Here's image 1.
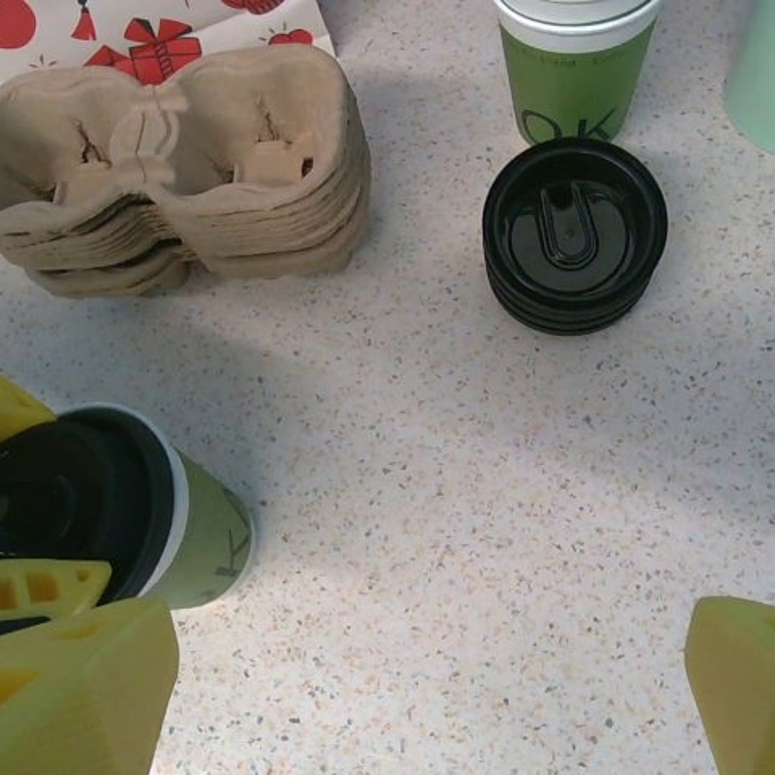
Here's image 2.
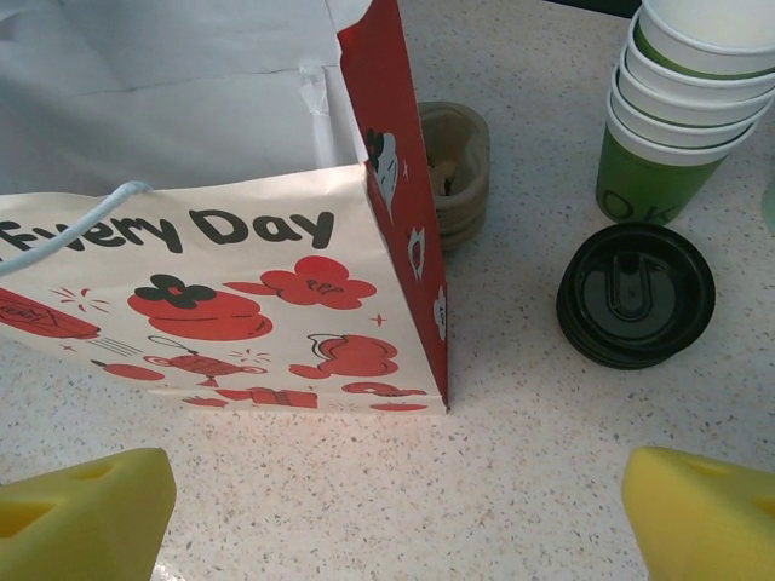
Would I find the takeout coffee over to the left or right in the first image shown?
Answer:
Left.
